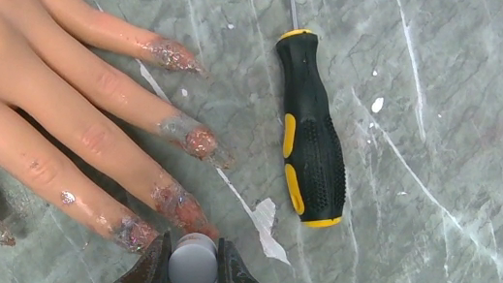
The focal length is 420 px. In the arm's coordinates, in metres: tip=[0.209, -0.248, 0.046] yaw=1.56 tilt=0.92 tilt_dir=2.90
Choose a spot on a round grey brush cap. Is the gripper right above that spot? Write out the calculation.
Round grey brush cap: pixel (192, 263)
Spot straight below the gripper: (179, 238)
Gap right in the picture: about -0.008 m (as if seen from straight overhead; perspective puts the point's pixel right of the landing spot)
Gap up in the picture: about -0.002 m
Picture right, in the arm's axes = (cos(yaw), sin(yaw)) = (cos(1.56), sin(1.56)) = (0.011, 1.000)
Picture up, in the arm's axes = (-sin(yaw), cos(yaw)) = (-1.000, 0.011)
Move = gap right * picture right + gap up * picture up = -0.008 * (0.011, 1.000) + (-0.002) * (-1.000, 0.011) = (0.002, -0.008) m
New position = tip + move = (0.209, -0.248) + (0.002, -0.008) = (0.211, -0.256) m
Distance to move = sqrt(0.002^2 + (-0.008)^2) = 0.008 m
Lined up (within 0.02 m)? 0.008 < 0.02, so yes
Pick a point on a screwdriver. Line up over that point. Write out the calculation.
Screwdriver: pixel (312, 151)
Spot straight below the gripper: (179, 238)
Gap right in the picture: about 0.051 m
Gap up in the picture: about 0.037 m
Picture right, in the arm's axes = (cos(yaw), sin(yaw)) = (cos(1.56), sin(1.56)) = (0.011, 1.000)
Picture up, in the arm's axes = (-sin(yaw), cos(yaw)) = (-1.000, 0.011)
Move = gap right * picture right + gap up * picture up = 0.051 * (0.011, 1.000) + 0.037 * (-1.000, 0.011) = (-0.036, 0.051) m
New position = tip + move = (0.209, -0.248) + (-0.036, 0.051) = (0.173, -0.197) m
Distance to move = sqrt((-0.036)^2 + 0.051^2) = 0.062 m
Lined up before the move (within 0.02 m)? 0.062 >= 0.02, so no
